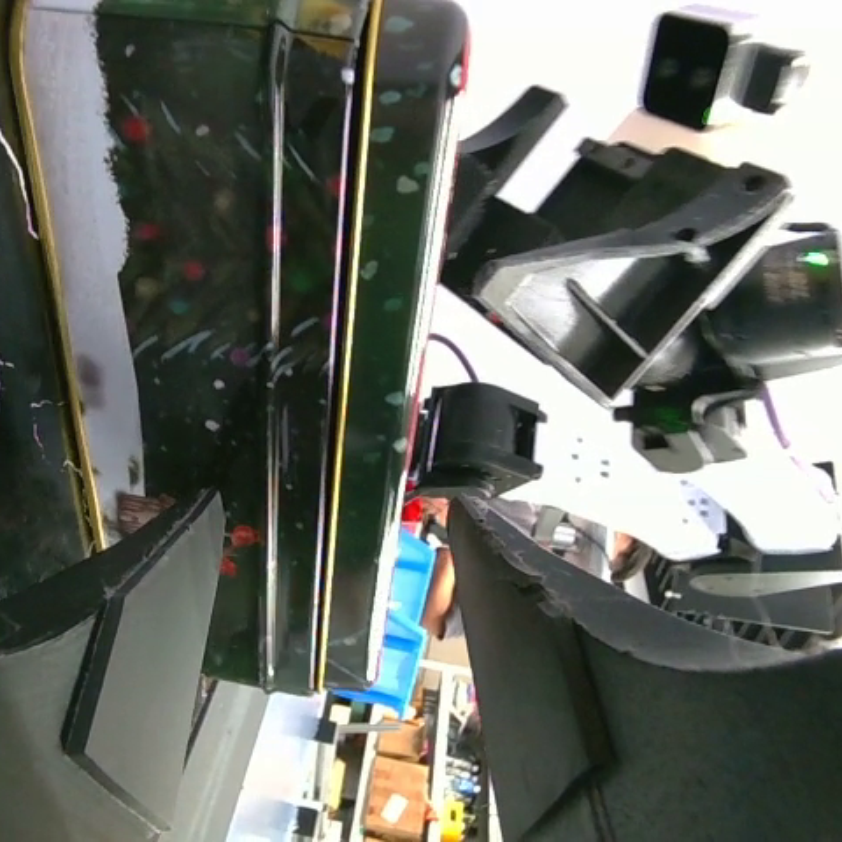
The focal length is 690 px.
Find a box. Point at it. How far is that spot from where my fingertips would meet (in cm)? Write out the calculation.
Where the fingertips would meet: at (335, 516), depth ≈ 14.9 cm
Box: at (395, 814), depth ≈ 329.1 cm
Forward = object depth − fingertip depth = 329.1 − 14.9 = 314.2 cm
Right of the fingertips ≈ 24.8 cm
Down from the fingertips ≈ 185.9 cm
Total distance = √(forward² + right² + down²) = √(314.2² + 24.8² + 185.9²) = 365.9 cm
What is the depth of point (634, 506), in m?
0.53
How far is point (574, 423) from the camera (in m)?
0.54
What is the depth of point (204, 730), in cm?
29.3
